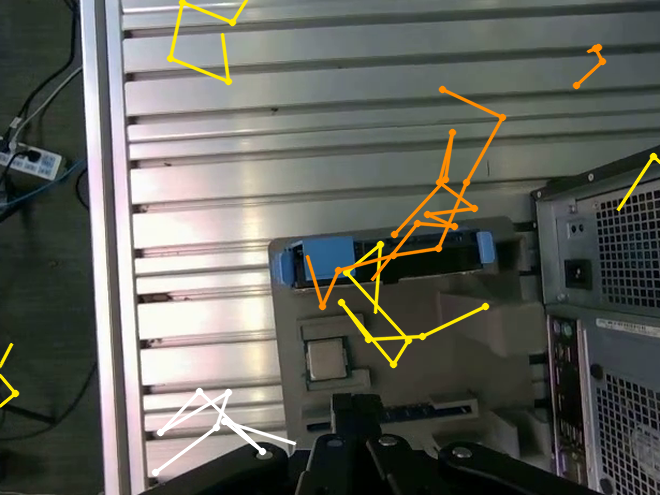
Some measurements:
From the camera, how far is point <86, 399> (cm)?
approximately 117.4 centimetres
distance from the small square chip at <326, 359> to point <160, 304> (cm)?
approximately 15.4 centimetres
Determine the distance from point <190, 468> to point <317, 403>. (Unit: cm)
approximately 12.8 centimetres
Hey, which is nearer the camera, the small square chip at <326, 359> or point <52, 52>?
the small square chip at <326, 359>
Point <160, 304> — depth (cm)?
approximately 37.2 centimetres
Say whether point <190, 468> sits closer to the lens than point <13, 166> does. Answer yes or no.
yes
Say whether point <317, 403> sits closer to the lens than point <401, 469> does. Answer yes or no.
no
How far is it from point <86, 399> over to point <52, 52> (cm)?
approximately 101.1 centimetres
